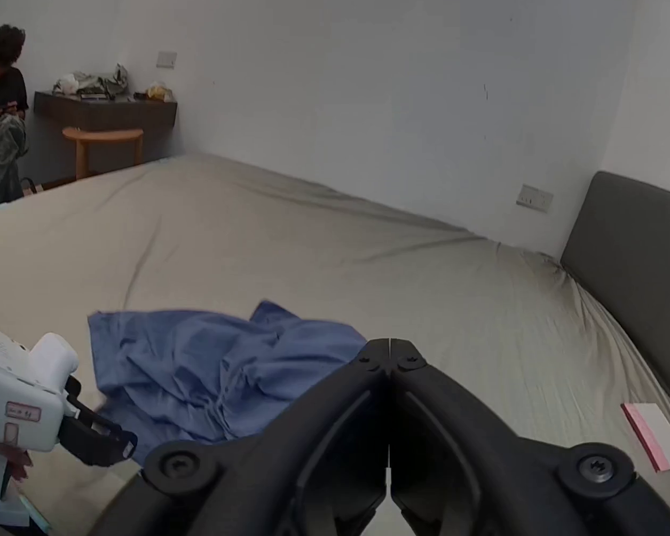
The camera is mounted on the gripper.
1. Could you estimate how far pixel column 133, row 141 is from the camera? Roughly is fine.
around 4 feet
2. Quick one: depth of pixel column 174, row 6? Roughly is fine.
around 4 feet
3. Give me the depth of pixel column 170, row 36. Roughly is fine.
around 4 feet
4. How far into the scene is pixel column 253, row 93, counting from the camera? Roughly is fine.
around 4 feet
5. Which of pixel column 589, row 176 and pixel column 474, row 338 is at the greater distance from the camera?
pixel column 589, row 176
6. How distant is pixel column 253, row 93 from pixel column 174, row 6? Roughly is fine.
around 3 feet
